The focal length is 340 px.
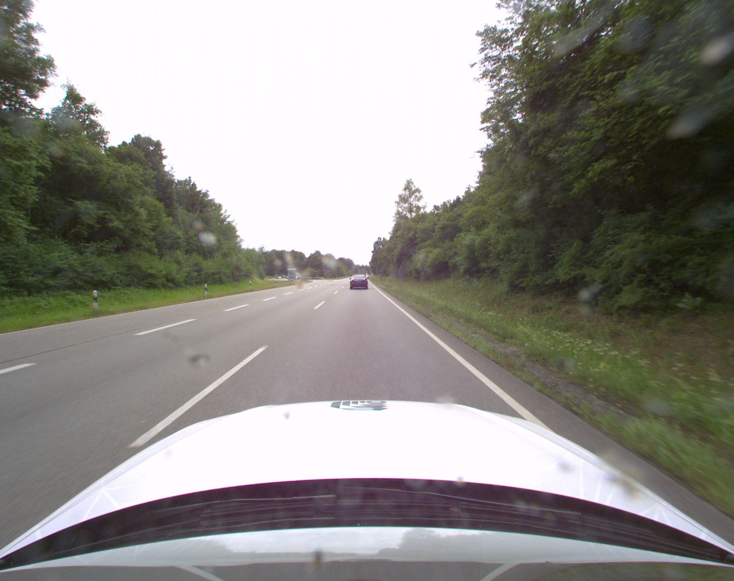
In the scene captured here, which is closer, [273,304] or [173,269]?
[273,304]

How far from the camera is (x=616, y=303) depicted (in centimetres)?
841

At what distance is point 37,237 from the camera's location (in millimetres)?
17178

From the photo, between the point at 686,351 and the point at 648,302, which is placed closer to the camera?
the point at 686,351

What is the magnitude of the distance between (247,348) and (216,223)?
49779 millimetres

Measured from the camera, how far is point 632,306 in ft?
26.8

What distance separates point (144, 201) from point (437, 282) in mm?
26704

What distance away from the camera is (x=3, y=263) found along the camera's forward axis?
46.9 ft

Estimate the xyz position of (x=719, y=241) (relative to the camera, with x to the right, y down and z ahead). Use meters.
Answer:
(7.11, -0.99, 7.15)

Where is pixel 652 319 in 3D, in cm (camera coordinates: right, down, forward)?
(610, 60, 760)

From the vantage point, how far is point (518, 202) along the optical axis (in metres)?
11.9

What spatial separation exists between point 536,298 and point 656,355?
617 centimetres

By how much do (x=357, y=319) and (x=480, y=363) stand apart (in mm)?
6248

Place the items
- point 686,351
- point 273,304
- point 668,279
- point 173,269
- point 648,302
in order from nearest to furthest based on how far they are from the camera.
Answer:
point 686,351
point 648,302
point 668,279
point 273,304
point 173,269

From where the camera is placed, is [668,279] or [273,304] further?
[273,304]

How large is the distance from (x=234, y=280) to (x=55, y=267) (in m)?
24.6

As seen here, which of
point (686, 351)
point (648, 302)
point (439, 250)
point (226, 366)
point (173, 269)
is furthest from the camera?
point (439, 250)

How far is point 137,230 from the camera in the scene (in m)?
24.4

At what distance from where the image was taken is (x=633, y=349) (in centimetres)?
531

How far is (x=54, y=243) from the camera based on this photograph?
19672 mm

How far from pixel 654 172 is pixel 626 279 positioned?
3.32 m

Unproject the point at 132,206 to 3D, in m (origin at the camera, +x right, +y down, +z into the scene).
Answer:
(-16.39, -5.76, 22.71)

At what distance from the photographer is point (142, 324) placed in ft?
35.4
